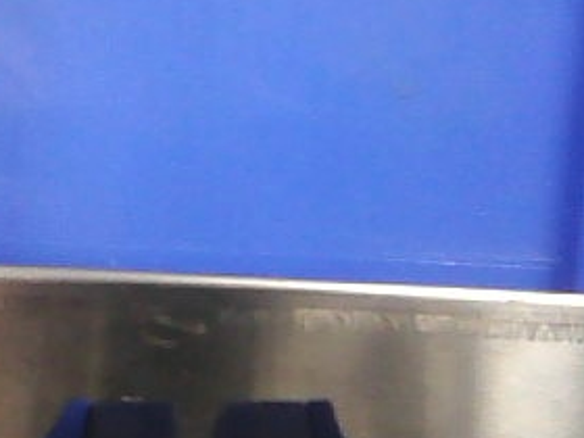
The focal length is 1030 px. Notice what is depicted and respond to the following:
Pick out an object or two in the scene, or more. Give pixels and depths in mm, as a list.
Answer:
- rail [580, 407]: 225 mm

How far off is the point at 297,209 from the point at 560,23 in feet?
0.219

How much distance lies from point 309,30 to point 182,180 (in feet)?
0.136

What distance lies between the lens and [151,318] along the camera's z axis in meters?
0.215

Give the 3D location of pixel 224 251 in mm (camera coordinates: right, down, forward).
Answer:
(-15, 7, 225)

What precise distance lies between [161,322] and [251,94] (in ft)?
0.169

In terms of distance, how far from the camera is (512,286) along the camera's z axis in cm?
23.4

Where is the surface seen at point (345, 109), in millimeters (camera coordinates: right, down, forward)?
(11, -23, 221)

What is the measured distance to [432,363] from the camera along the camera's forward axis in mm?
222

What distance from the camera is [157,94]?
0.700 feet

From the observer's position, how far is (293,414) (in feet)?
0.350

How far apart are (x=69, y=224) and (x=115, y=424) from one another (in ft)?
0.392

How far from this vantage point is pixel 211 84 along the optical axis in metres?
0.215

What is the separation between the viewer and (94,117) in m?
0.213

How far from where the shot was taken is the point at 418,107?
22.2cm
